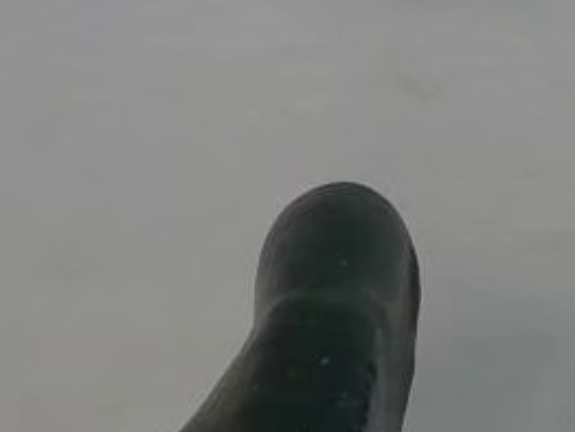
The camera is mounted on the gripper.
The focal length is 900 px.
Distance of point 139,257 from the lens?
Estimated at 35 centimeters.
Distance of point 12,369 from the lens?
Estimated at 41 centimeters.
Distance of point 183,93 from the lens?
Estimated at 30 centimeters.
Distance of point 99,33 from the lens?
Estimated at 29 centimeters.
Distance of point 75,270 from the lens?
Estimated at 36 centimeters.
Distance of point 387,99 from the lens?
Estimated at 28 centimeters.
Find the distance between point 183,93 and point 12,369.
Somewhere around 18 centimeters.
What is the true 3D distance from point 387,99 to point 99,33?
It's about 9 centimeters.
